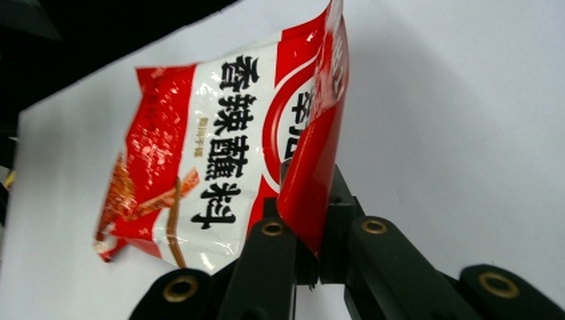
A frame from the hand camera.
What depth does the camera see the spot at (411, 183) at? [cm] 14.1 centimetres
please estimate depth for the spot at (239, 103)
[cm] 18.0 centimetres
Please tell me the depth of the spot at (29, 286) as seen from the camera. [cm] 17.7 centimetres
